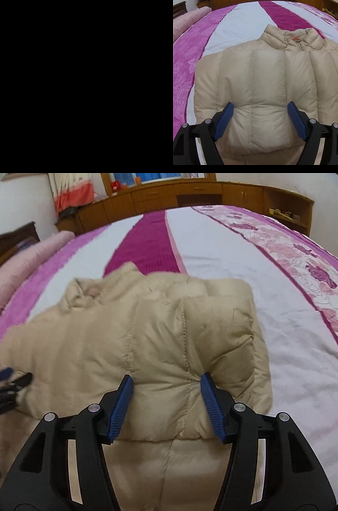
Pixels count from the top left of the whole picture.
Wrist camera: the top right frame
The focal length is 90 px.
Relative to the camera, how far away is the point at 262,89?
109 millimetres

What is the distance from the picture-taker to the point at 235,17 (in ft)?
1.37

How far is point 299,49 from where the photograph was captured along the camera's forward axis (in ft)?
0.61

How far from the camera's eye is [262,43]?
196 millimetres

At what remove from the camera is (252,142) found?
0.09 metres

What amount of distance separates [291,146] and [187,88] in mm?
257

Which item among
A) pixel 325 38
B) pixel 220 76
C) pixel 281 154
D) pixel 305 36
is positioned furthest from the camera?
pixel 325 38

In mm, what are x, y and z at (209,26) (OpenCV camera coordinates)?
(-275, -323, 395)

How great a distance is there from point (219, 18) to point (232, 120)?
660mm

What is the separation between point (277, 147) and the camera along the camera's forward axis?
0.08 metres

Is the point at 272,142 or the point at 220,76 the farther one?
the point at 220,76

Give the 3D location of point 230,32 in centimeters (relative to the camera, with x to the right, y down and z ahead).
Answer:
(-10.1, -19.3, 29.6)

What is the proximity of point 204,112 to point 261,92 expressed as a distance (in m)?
0.08

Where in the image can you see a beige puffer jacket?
(268, 80)

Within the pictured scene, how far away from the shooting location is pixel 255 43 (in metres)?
0.20

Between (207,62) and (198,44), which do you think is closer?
(207,62)

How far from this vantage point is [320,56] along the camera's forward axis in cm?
11.5

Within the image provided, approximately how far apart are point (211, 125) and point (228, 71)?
76 millimetres
